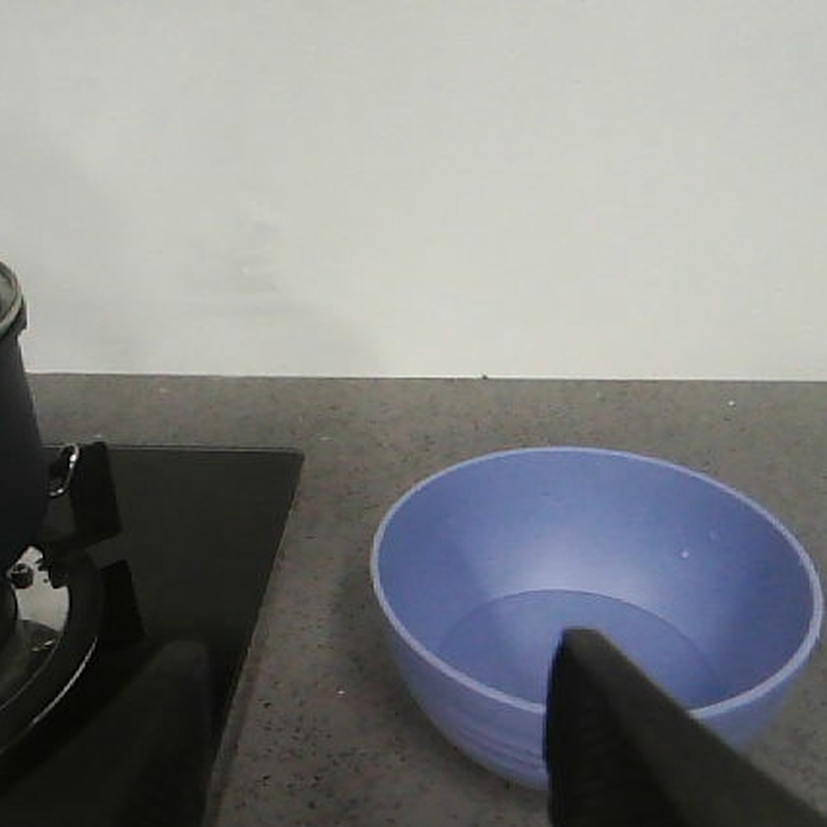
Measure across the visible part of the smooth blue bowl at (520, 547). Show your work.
Real span ≈ 14.2 cm
Edges: (391, 648), (807, 557)
Apparent span = √((807 − 391)² + (648 − 557)²) = 426 px
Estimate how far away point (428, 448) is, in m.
0.54
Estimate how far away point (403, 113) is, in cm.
54.2
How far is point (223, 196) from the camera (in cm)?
56.5
